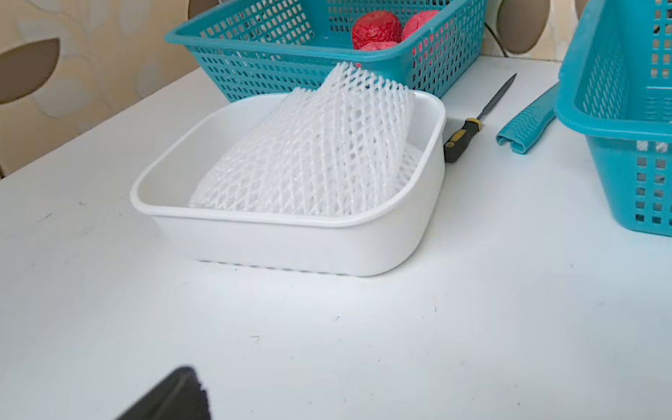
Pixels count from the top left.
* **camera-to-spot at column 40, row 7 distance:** 725 mm
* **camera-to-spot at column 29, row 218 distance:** 597 mm
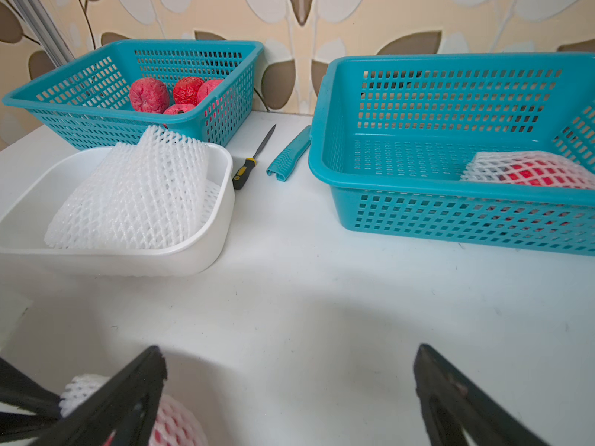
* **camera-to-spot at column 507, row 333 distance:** 231 mm
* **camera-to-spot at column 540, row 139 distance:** 380 mm
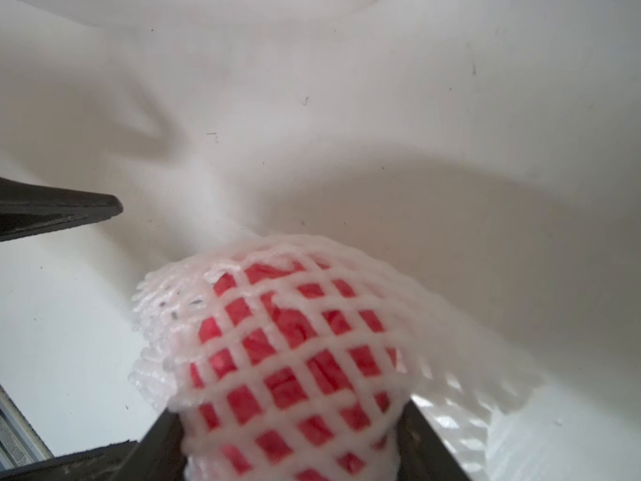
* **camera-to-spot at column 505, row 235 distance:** 125 mm
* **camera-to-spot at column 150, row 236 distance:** 179 mm
